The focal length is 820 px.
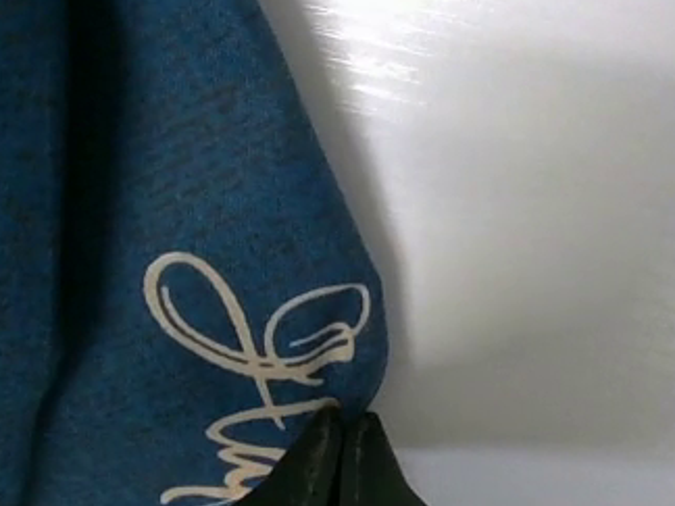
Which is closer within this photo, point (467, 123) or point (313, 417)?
point (467, 123)

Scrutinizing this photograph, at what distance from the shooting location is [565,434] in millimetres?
134

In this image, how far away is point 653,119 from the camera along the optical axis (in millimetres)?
107

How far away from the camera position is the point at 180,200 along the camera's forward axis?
0.123m

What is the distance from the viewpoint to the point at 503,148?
0.375 feet

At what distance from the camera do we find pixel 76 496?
0.153 m

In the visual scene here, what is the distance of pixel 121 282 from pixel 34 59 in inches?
1.42

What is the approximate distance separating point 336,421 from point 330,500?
32 mm

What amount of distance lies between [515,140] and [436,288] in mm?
27

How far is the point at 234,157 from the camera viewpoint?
0.118m

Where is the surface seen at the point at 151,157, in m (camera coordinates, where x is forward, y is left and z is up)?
(0.122, 0.027, 0.014)

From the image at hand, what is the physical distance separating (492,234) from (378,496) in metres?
0.043

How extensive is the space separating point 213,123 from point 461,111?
0.113 ft

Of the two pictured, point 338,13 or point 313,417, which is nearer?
point 338,13

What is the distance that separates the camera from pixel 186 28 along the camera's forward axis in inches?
4.44

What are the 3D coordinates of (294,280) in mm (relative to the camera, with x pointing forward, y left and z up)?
(125, 6, -4)

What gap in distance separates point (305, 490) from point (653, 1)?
0.245ft

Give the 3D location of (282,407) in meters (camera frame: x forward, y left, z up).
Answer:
(0.137, 0.009, -0.026)

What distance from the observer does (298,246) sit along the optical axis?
12.3cm

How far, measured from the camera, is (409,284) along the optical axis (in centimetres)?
12.8
